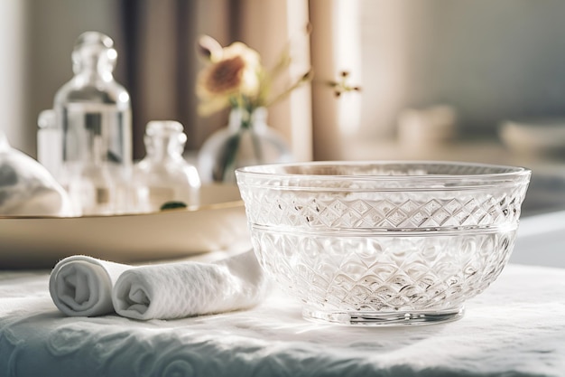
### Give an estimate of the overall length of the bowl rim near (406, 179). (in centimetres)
19.2 centimetres end to end.

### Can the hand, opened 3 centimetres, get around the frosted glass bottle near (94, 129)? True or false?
false

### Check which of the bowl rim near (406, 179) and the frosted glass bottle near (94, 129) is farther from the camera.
The frosted glass bottle is further.

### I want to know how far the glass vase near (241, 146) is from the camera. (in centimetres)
Roughly 193.2 centimetres from the viewpoint.

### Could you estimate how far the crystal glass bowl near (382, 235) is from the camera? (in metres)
Depth: 0.873 metres.

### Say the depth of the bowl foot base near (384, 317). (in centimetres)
88.5 centimetres from the camera.

